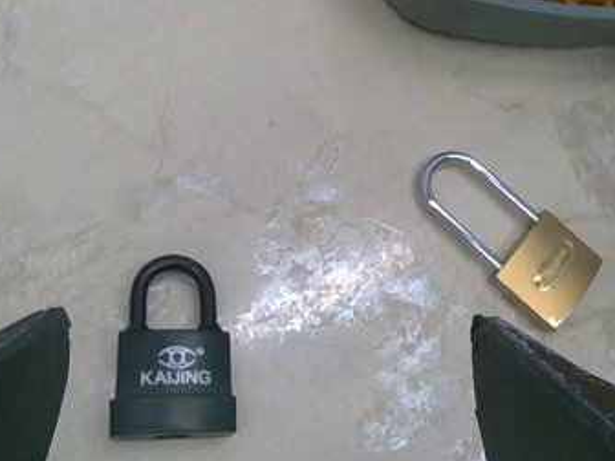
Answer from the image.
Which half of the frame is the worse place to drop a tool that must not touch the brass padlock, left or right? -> Right
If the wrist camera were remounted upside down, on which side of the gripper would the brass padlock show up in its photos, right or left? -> Left
